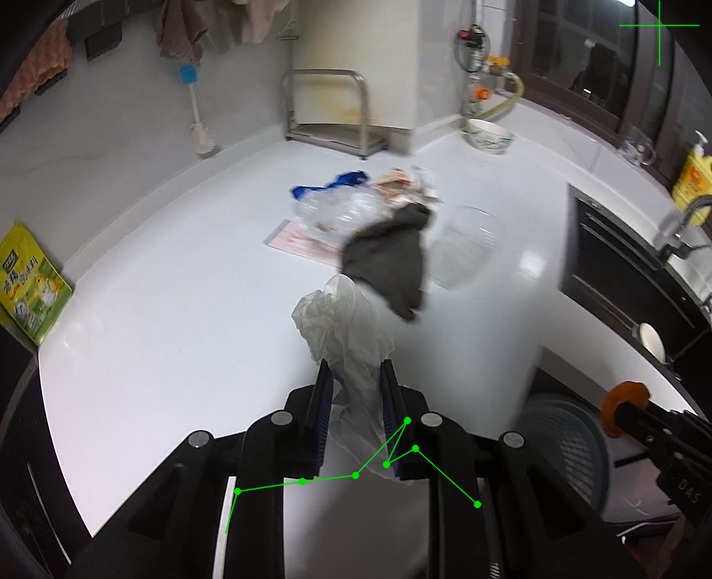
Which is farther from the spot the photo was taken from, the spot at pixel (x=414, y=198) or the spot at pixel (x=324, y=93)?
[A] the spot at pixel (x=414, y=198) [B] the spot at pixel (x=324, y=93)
[B]
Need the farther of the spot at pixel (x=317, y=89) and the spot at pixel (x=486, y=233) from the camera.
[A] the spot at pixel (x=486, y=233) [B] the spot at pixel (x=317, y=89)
[B]
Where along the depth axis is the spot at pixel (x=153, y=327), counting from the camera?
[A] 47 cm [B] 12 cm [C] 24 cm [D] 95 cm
[C]
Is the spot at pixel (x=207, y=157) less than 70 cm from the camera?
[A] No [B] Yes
[B]
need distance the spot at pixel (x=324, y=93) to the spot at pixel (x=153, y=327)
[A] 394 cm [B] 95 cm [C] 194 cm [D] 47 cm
[D]
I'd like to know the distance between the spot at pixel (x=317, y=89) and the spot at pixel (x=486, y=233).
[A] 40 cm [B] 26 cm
[A]
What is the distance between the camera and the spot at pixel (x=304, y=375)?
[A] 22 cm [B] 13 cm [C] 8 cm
[A]
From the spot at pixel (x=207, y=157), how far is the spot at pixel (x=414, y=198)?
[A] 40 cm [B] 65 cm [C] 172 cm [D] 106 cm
[A]
